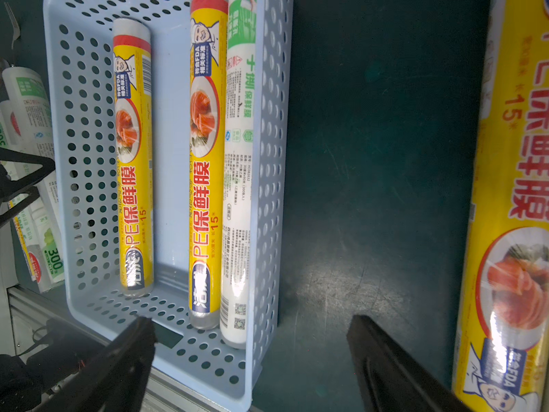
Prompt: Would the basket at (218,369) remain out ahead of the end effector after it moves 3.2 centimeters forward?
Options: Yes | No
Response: Yes

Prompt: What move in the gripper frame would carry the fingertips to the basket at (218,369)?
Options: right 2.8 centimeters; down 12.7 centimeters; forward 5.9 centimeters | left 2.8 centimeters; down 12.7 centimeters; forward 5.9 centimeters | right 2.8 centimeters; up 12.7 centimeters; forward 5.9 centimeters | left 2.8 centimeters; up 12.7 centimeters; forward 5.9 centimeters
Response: left 2.8 centimeters; down 12.7 centimeters; forward 5.9 centimeters

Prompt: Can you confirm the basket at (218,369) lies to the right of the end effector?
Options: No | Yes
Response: No

